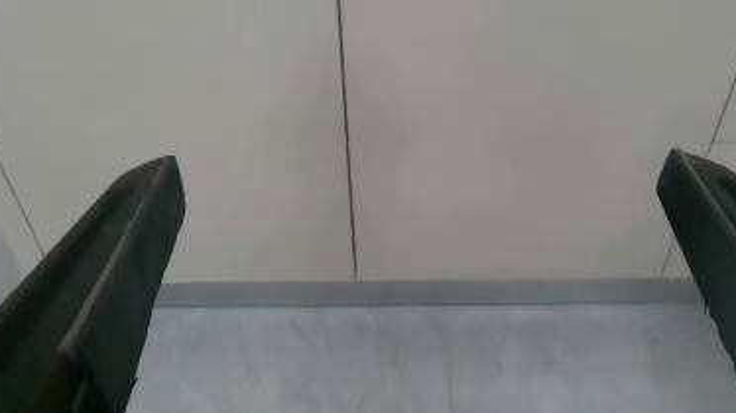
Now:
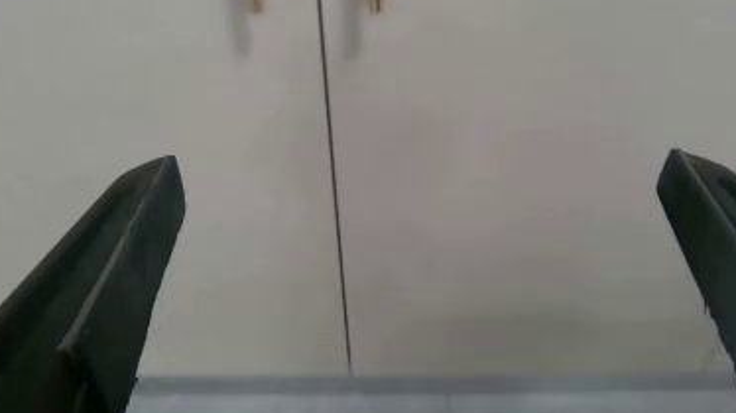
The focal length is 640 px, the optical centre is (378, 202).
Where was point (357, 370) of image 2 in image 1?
[361, 276]
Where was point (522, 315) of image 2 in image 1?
[504, 220]
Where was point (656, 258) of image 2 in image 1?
[615, 164]
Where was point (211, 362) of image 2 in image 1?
[236, 268]
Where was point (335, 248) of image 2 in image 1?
[344, 155]
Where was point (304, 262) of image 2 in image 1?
[318, 169]
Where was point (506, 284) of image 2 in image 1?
[489, 189]
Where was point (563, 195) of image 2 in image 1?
[534, 105]
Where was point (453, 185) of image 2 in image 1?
[443, 96]
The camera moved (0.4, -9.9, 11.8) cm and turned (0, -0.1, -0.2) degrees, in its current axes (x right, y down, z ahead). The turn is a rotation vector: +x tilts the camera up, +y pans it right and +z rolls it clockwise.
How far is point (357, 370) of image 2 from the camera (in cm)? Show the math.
Same point in image 1: (361, 276)
Lens distortion: small
Without the rotation = (361, 276) rotated by (0, 0.1, 0.2) degrees = (362, 276)
Disparity in y = 276 - 370 = -94 px
Pixels from centre = 276 - 202 = 74 px
Depth = (focal length * move down - pixels from centre * move ahead) / disparity = (640 * (-9.9) - 74 * 11.8) / (-94) = (-6336 - 873.2) / (-94) = -7209.2 / (-94) = 76.7 cm
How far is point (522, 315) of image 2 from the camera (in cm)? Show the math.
Same point in image 1: (504, 220)
Lens distortion: small
Without the rotation = (504, 220) rotated by (0, 0.1, 0.2) degrees = (505, 220)
Disparity in y = 220 - 315 = -95 px
Pixels from centre = 220 - 202 = 18 px
Depth = (focal length * move down - pixels from centre * move ahead) / disparity = (640 * (-9.9) - 18 * 11.8) / (-95) = (-6336 - 212.4) / (-95) = -6548.4 / (-95) = 68.9 cm
